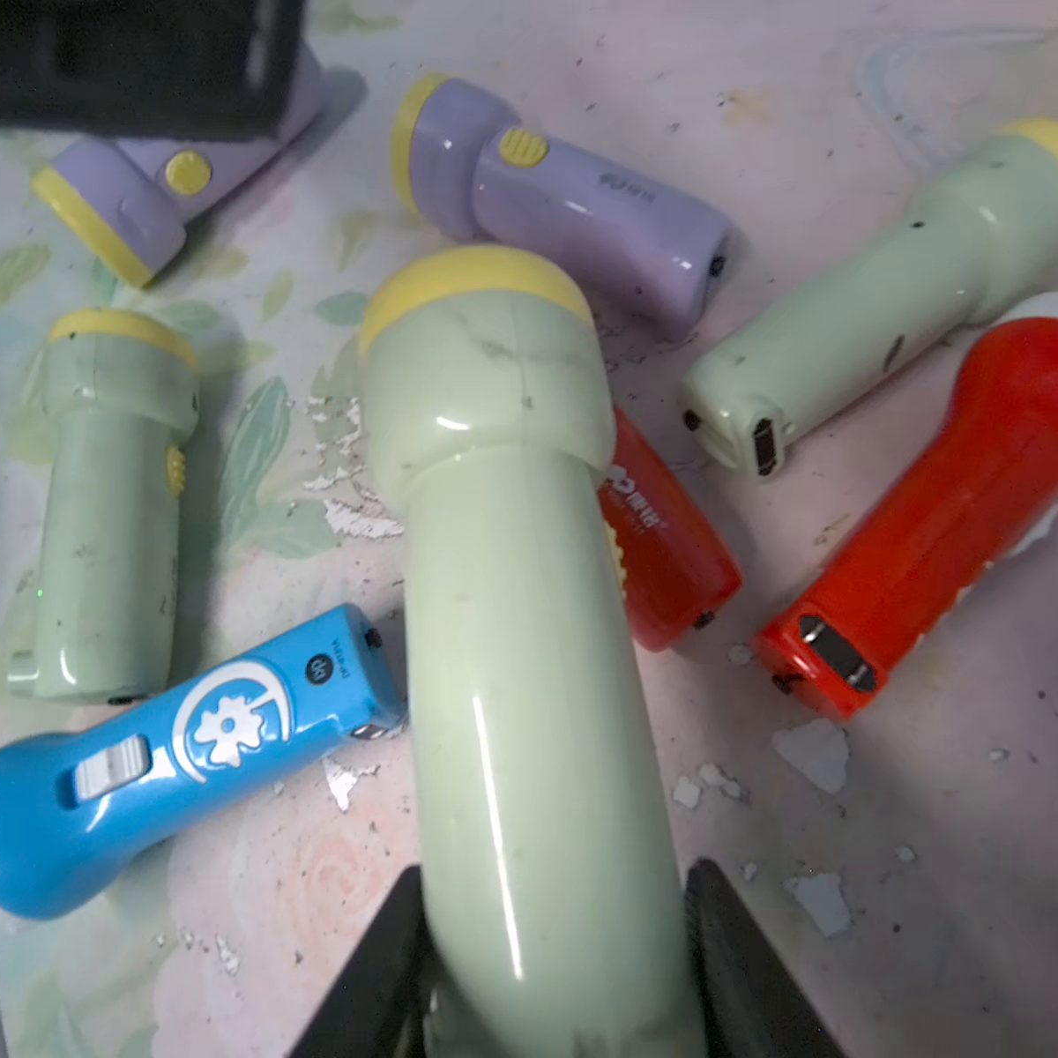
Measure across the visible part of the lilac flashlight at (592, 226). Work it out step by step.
Physical size ≈ 12.2 cm
Endpoints: (395, 126), (710, 287)
Apparent size = √((710 - 395)² + (287 - 126)²) = 354 px
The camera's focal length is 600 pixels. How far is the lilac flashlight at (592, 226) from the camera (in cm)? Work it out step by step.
Distance = focal length · physical size / apparent size = 600 · 12.2 / 354 = 20.7 cm
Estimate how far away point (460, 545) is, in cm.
9.2
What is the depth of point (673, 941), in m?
0.075
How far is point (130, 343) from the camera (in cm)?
20.3
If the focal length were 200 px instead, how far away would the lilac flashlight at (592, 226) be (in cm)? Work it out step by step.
Distance = focal length · physical size / apparent size = 200 · 12.2 / 354 = 6.9 cm
